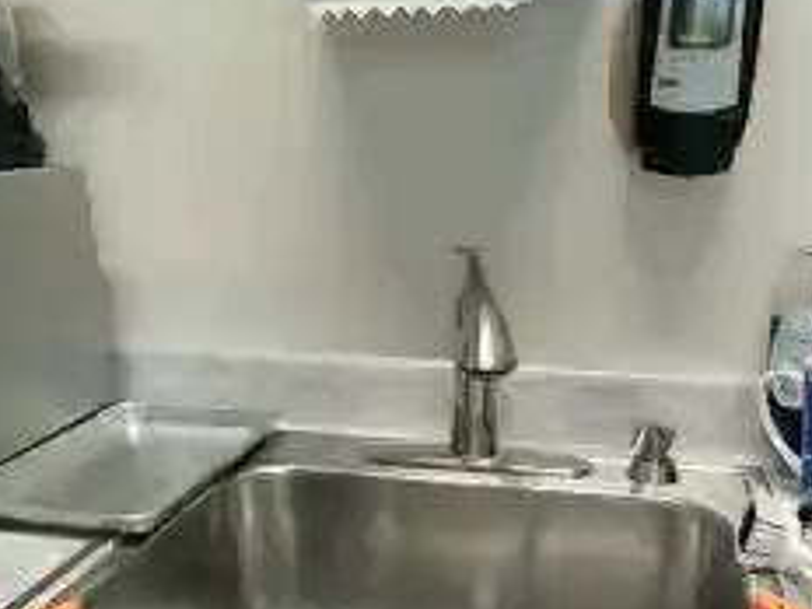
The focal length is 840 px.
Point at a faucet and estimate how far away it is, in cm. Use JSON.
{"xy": [484, 330], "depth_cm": 91.0}
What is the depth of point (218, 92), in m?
0.990
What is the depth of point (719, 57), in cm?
77.0
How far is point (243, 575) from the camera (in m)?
0.946
